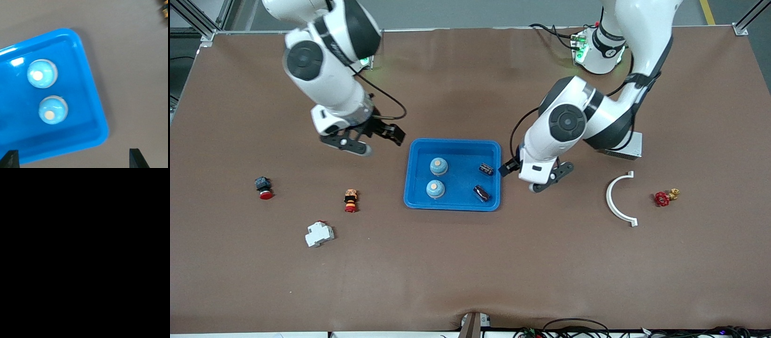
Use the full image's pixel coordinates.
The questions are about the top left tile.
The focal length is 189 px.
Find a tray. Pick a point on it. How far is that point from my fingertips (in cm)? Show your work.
Where the fingertips would meet: at (74, 152), depth ≈ 16.4 cm
Tray: at (97, 113), depth ≈ 40.0 cm
Ahead = object depth - fingertip depth = 40.0 - 16.4 = 23.6 cm
Right of the fingertips ≈ 3.5 cm
Down from the fingertips ≈ 0.1 cm
Total distance = sqrt(ahead^2 + right^2 + down^2) = sqrt(23.6^2 + 3.5^2 + 0.1^2) = 23.9 cm
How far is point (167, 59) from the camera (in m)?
0.397
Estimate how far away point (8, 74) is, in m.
0.430
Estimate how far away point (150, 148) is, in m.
0.441
